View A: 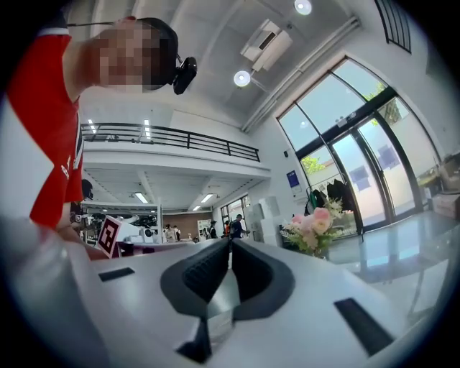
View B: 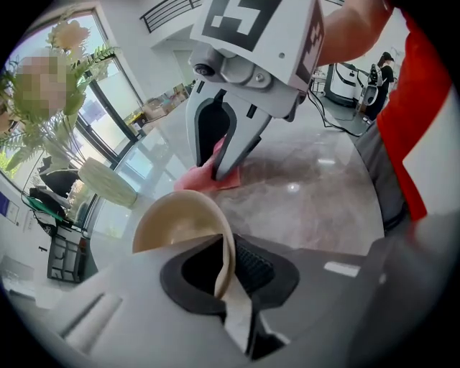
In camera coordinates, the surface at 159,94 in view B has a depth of 2.50 m.
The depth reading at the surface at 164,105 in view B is 2.21 m.
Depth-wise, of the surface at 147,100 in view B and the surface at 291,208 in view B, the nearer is the surface at 291,208 in view B.
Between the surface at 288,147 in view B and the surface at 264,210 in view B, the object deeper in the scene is the surface at 288,147 in view B.
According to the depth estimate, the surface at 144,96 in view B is 2.12 m from the camera.
